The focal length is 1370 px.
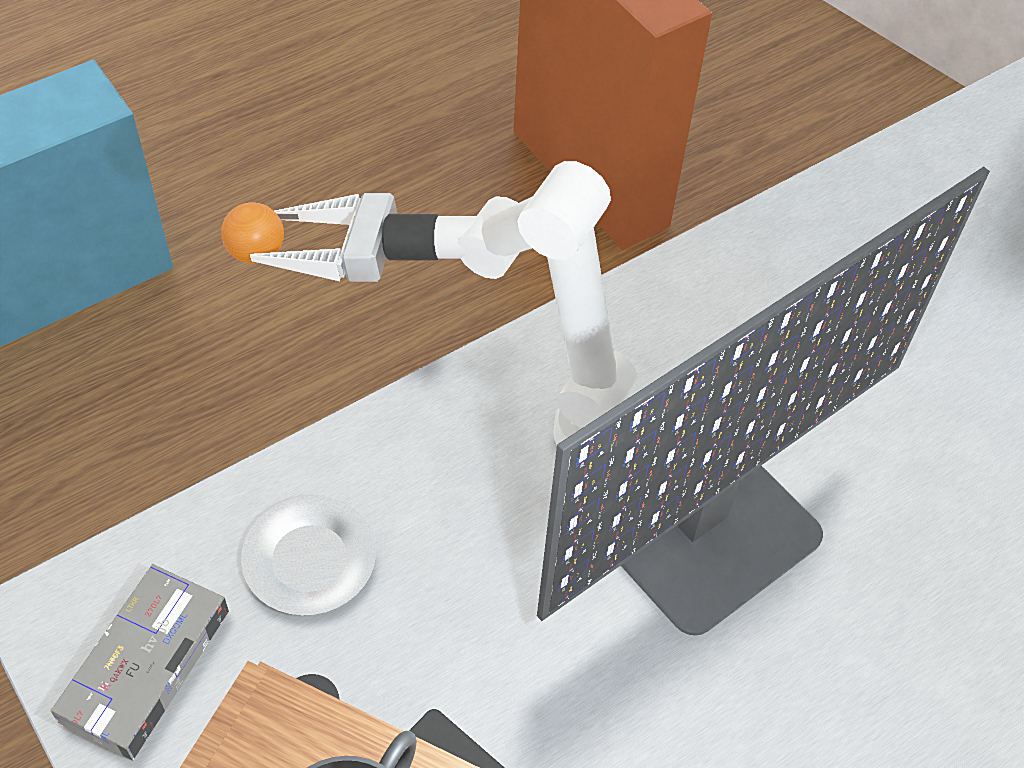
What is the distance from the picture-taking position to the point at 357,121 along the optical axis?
3.059m

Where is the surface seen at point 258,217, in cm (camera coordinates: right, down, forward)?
(-30.9, -20.3, 166.9)

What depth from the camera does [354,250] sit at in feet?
5.344

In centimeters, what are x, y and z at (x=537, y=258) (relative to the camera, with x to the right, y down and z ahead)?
(5.3, -26.1, 285.1)

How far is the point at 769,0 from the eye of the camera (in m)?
3.344

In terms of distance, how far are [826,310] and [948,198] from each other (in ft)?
0.517

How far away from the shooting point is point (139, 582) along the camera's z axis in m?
1.490

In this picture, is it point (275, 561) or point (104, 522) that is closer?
point (275, 561)

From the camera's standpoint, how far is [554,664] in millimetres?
1493

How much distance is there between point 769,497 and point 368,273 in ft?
1.787

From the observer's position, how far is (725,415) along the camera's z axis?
131.3 centimetres

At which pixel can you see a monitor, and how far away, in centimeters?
[736,430], 136.5 centimeters

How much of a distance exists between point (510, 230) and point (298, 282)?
1.377m

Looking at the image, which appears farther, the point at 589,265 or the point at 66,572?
the point at 66,572

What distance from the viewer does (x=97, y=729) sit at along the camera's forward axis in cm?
139.5

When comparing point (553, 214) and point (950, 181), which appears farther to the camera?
point (950, 181)

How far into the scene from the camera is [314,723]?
0.938 m

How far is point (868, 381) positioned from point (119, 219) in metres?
1.598
